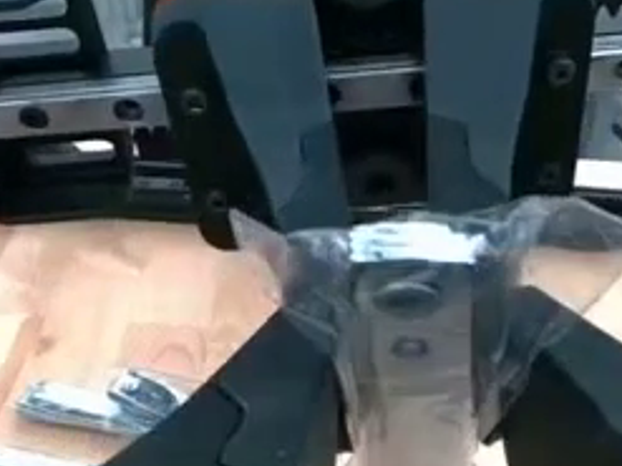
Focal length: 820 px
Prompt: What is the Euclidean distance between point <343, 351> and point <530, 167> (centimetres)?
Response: 6.2 centimetres

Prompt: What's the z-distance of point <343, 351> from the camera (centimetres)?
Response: 8.9 centimetres

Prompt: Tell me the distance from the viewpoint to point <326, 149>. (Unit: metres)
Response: 0.128 metres

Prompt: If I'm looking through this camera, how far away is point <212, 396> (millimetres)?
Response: 73 millimetres

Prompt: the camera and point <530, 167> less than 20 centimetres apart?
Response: yes

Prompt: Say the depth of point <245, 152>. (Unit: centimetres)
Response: 13.8 centimetres

